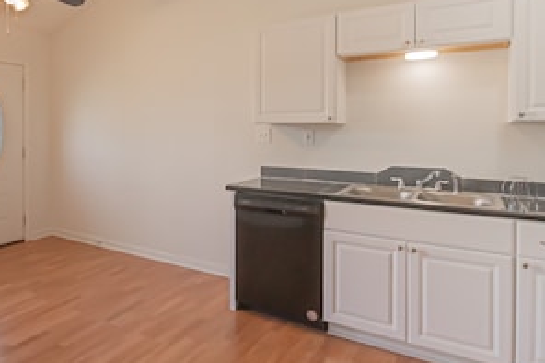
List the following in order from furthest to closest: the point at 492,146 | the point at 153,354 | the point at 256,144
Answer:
the point at 256,144, the point at 492,146, the point at 153,354

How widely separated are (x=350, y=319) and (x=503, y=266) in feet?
2.95

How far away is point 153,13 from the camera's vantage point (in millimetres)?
4150

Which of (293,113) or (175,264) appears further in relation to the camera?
(175,264)

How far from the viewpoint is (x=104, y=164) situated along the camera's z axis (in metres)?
4.67

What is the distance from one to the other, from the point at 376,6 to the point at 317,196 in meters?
1.40

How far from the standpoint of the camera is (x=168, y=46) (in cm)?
413

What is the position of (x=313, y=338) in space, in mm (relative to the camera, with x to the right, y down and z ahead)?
(197, 993, 3174)

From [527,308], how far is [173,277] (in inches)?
98.3

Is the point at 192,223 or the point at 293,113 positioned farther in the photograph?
the point at 192,223

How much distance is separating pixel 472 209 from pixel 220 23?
2.44m

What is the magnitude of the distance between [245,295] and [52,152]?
3173mm

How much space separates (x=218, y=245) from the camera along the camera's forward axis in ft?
13.7

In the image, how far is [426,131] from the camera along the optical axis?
3.43 meters

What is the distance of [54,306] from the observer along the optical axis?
3.13 metres

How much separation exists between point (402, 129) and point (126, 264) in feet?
8.95

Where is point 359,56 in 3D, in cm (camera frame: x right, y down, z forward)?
(55, -90, 328)

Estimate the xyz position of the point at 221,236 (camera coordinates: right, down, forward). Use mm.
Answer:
(-523, 492, 4157)

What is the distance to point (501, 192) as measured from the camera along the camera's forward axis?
3314 millimetres

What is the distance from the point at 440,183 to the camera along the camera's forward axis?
3413 millimetres

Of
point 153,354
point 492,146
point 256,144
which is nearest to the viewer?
point 153,354

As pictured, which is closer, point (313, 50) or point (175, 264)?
point (313, 50)

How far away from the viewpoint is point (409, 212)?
291 centimetres
